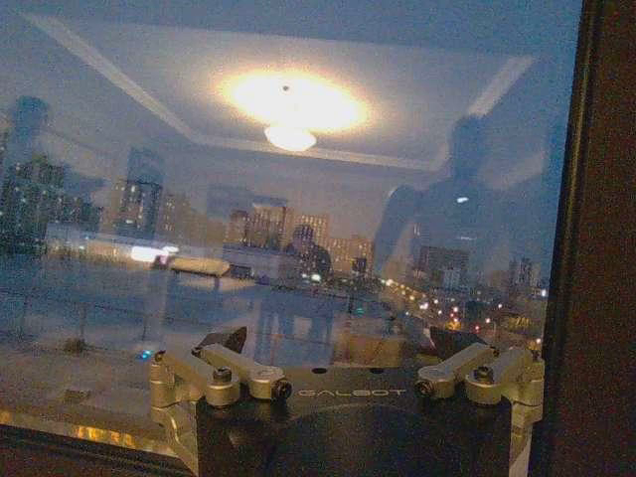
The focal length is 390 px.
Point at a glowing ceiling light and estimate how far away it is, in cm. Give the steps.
Pixel: (288, 138)
Edge pixels: (264, 133), (314, 143)
Size in pixels = sqrt((314 - 264)^2 + (143 - 133)^2) = 51 px
True size ≈ 7.4 cm
Depth = focal length * true size / size in pixels = 390 * 7.4 / 51 = 56.6 cm
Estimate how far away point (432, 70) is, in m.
0.547
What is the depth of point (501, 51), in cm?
53.8
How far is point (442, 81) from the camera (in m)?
0.547
